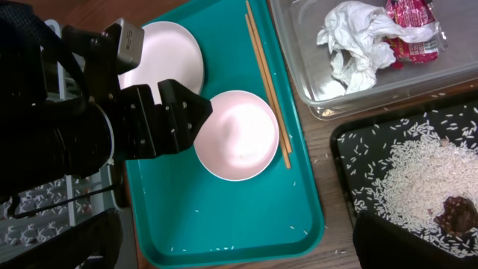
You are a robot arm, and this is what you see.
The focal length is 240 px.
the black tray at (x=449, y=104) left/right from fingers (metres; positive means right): +0.25
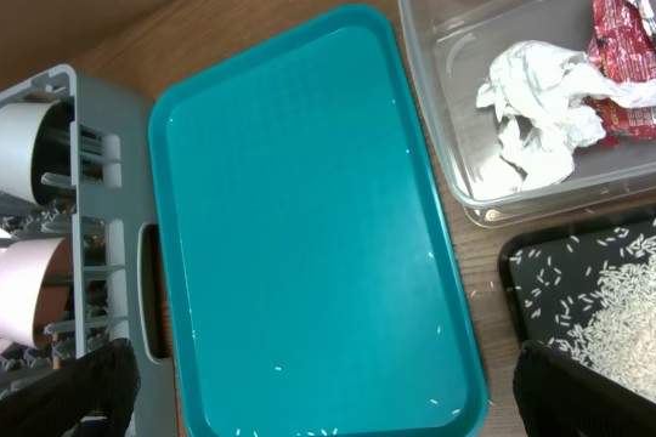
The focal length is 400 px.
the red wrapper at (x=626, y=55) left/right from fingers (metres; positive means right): +0.21
